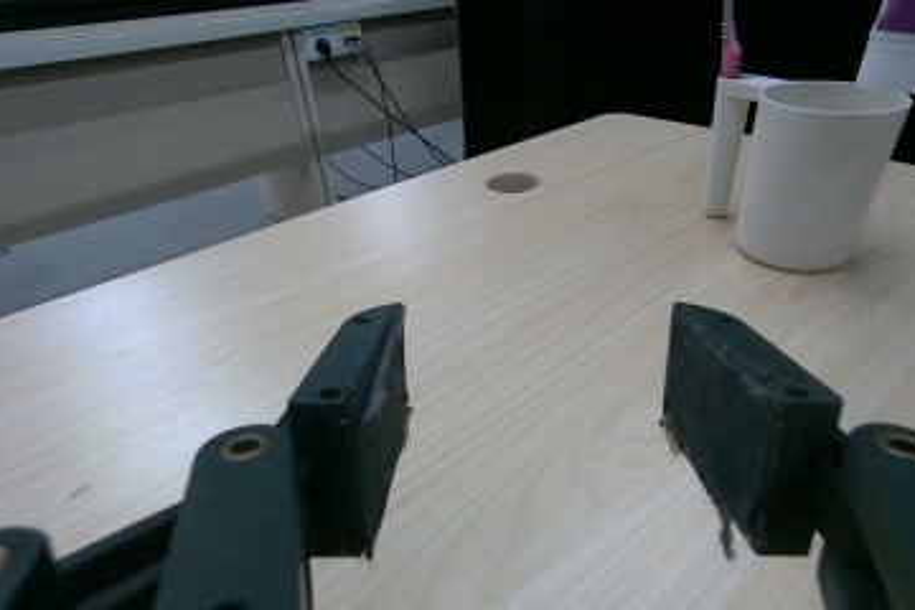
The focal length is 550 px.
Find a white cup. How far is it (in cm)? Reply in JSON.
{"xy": [827, 123], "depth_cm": 28.2}
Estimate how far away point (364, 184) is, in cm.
218.3
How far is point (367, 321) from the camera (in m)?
0.10
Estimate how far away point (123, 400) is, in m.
0.27
